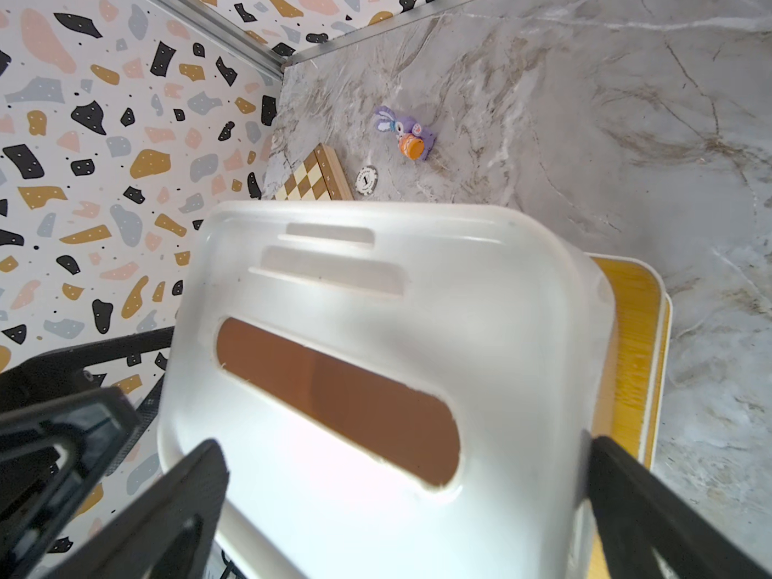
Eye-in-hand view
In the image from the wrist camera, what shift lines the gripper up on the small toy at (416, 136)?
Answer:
For a straight-on approach to the small toy at (416, 136), shift the end effector 0.8 cm to the right and 0.3 cm up.
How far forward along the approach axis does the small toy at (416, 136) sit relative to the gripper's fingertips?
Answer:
The forward distance from the fingertips along the gripper's pointing direction to the small toy at (416, 136) is 38.8 cm.
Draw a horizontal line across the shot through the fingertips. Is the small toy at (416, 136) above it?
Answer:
Yes.
